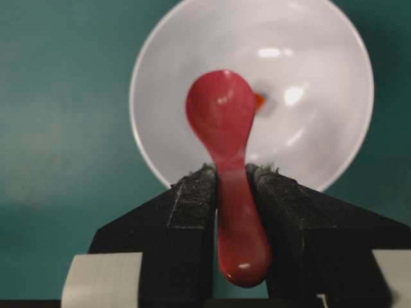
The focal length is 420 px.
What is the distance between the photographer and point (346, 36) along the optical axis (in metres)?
0.261

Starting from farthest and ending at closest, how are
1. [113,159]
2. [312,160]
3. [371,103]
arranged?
[113,159] → [312,160] → [371,103]

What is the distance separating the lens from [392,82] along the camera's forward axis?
30.7cm

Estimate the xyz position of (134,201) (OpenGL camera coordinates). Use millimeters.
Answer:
(-57, -35, -350)

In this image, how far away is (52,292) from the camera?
361 mm

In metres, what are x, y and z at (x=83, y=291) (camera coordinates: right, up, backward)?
(-0.021, -0.023, -0.072)

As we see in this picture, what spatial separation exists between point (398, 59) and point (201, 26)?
0.485 ft

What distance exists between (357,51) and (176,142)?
5.38 inches

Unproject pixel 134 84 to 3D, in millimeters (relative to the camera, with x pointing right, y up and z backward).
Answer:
(-47, 53, -292)

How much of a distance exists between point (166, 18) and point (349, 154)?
153 millimetres

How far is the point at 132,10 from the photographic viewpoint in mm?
368

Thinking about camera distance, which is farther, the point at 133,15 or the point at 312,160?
the point at 133,15

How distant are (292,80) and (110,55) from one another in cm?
16.3

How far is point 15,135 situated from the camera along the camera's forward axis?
386mm

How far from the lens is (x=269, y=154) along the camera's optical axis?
0.315m

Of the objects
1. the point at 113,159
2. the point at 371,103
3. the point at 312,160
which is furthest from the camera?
the point at 113,159

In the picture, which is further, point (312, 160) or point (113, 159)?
point (113, 159)

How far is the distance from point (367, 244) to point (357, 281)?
0.038 feet

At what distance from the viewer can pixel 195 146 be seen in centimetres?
31.6

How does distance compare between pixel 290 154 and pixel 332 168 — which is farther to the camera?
pixel 290 154

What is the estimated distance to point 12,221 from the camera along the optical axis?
1.242 ft

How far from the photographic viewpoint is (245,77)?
32.5 centimetres

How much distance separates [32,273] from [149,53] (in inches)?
8.69
